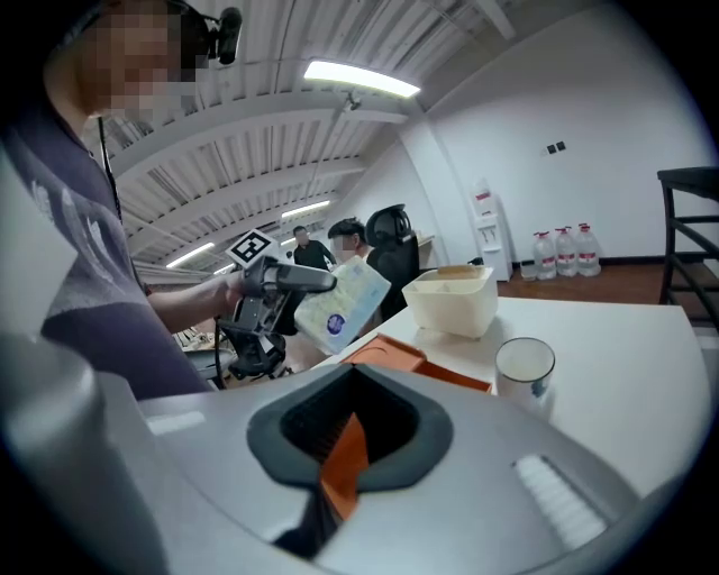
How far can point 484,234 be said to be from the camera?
1.730 metres

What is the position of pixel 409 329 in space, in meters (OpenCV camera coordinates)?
(0.150, 0.139, 0.491)

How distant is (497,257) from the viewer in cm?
168.6

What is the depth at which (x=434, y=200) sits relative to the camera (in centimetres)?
241.2

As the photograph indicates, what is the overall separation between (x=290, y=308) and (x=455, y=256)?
279.9 cm

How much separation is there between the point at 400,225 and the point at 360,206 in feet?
12.643

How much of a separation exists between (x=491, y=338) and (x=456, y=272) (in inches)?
7.47

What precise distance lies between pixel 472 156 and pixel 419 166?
87.8 cm

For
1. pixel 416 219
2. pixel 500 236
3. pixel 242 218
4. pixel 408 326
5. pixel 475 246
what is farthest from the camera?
pixel 242 218

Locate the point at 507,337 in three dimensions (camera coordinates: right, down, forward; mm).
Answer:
(305, 111, 277)

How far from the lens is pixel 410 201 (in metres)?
2.887

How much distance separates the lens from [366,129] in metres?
2.517

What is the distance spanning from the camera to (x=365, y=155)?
3.278 meters

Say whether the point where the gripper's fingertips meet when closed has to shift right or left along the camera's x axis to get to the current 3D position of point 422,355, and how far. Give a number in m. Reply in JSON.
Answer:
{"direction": "right", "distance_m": 0.115}

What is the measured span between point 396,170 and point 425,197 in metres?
0.832

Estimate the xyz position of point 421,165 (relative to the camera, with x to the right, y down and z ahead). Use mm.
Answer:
(990, -1885, 2295)

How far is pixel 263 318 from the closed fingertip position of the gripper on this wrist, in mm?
173

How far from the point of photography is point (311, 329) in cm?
21.9

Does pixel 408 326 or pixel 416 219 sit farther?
pixel 416 219

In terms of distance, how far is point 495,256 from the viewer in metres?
1.691

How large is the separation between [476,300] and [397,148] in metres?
3.428

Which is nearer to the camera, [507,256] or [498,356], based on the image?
[498,356]

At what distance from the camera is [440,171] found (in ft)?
6.853

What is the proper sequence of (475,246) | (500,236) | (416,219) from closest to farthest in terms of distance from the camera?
1. (500,236)
2. (475,246)
3. (416,219)

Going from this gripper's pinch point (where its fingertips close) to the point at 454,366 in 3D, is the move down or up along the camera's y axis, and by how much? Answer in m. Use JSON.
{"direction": "down", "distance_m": 0.113}

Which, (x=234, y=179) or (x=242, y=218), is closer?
(x=234, y=179)

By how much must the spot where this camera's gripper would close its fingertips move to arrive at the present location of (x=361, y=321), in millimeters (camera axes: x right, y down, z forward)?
(9, -2, 118)
